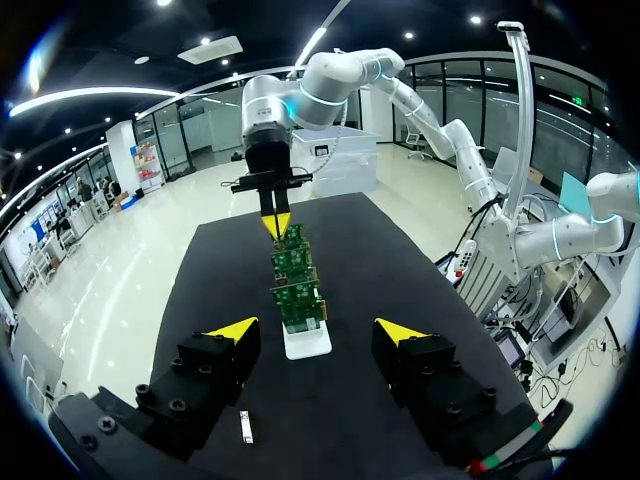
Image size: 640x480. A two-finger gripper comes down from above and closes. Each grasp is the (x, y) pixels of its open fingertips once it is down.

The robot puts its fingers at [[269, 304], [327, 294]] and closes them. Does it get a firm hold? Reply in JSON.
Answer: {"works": true}

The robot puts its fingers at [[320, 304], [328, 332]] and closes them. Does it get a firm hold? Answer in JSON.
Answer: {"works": false, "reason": "misses"}

